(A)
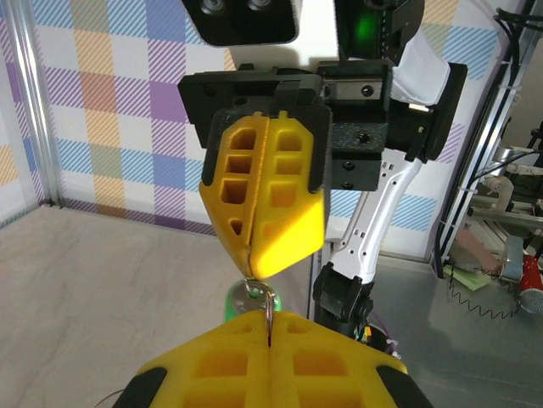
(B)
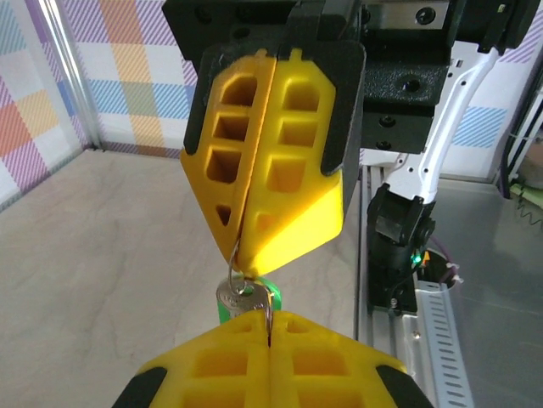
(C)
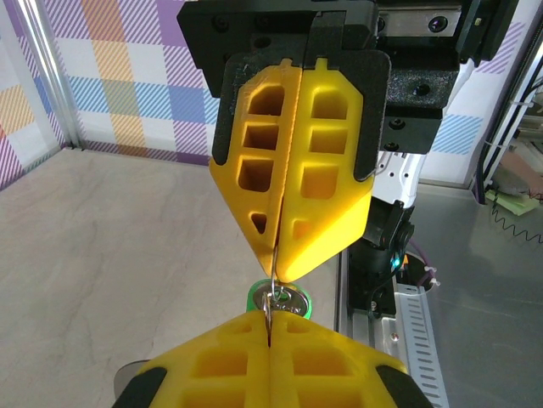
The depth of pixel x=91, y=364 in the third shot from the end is 48.9 cm.
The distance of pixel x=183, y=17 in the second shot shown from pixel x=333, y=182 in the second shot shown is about 8.4 cm.
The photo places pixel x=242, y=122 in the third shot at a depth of 10.2 cm.
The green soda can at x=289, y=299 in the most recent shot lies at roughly 10.5 cm from the camera.
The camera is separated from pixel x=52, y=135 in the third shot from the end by 85.7 cm.
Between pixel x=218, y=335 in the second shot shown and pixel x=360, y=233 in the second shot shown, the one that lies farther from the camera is pixel x=360, y=233 in the second shot shown.
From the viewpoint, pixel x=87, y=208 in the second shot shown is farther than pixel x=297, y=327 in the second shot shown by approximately 60.2 cm.
